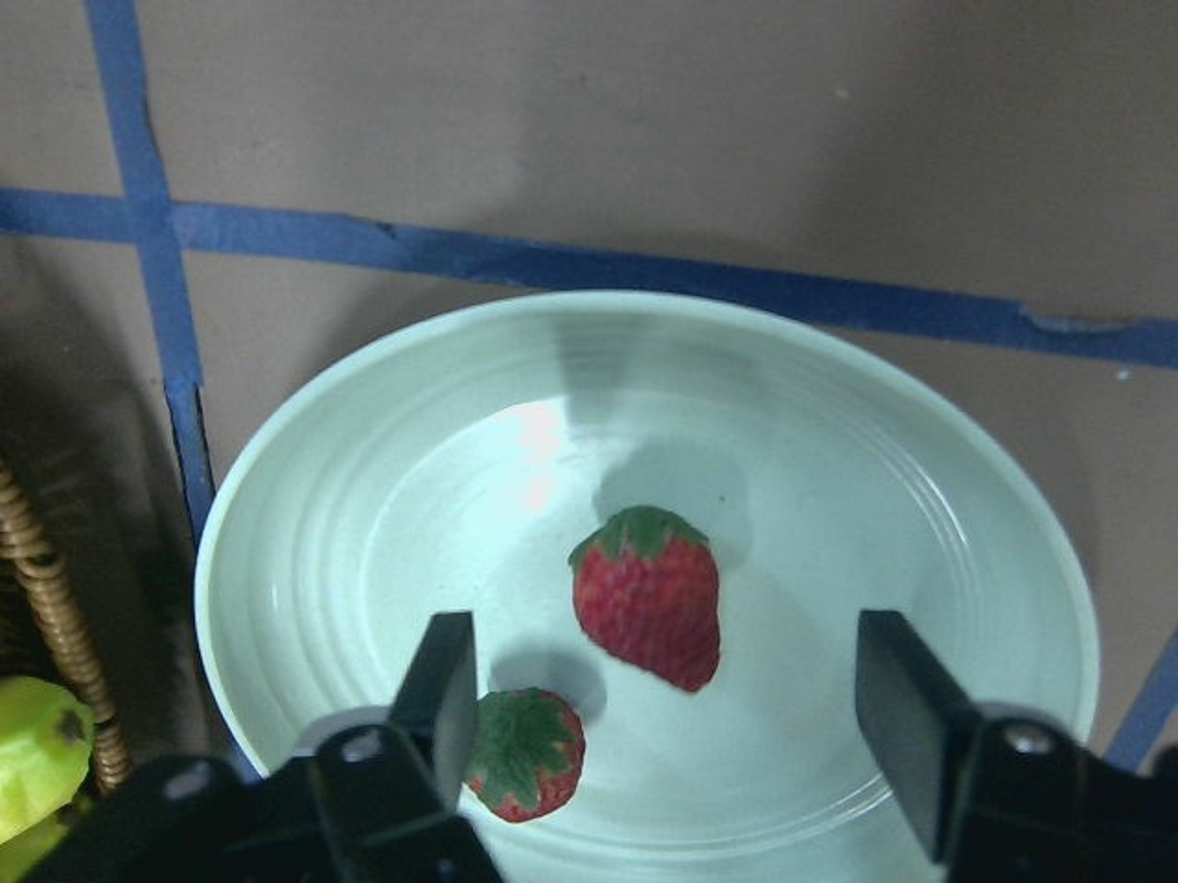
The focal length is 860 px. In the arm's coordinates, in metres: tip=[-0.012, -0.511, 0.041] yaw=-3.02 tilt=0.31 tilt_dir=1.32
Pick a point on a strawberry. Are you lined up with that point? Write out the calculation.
Strawberry: at (645, 569)
Spot straight below the gripper: (672, 578)
Gap right in the picture: about -0.006 m
Gap up in the picture: about 0.002 m
Picture right, in the arm's axes = (cos(yaw), sin(yaw)) = (cos(-3.02), sin(-3.02)) = (-0.993, -0.121)
Picture up, in the arm's axes = (-sin(yaw), cos(yaw)) = (0.121, -0.993)
Move = gap right * picture right + gap up * picture up = -0.006 * (-0.993, -0.121) + 0.002 * (0.121, -0.993) = (0.006, -0.001) m
Target = tip + move = (-0.012, -0.511) + (0.006, -0.001) = (-0.006, -0.512) m
Distance to move = sqrt(0.006^2 + (-0.001)^2) = 0.006 m
Lined up (within 0.02 m)? 0.006 < 0.02, so yes
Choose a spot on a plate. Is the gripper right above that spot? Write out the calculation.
Plate: at (431, 477)
Spot straight below the gripper: (672, 578)
Gap right in the picture: about -0.054 m
Gap up in the picture: about 0.015 m
Picture right, in the arm's axes = (cos(yaw), sin(yaw)) = (cos(-3.02), sin(-3.02)) = (-0.993, -0.121)
Picture up, in the arm's axes = (-sin(yaw), cos(yaw)) = (0.121, -0.993)
Move = gap right * picture right + gap up * picture up = -0.054 * (-0.993, -0.121) + 0.015 * (0.121, -0.993) = (0.055, -0.008) m
Target = tip + move = (-0.012, -0.511) + (0.055, -0.008) = (0.043, -0.519) m
Distance to move = sqrt(0.055^2 + (-0.008)^2) = 0.056 m
Lined up (within 0.02 m)? 0.056 >= 0.02, so no
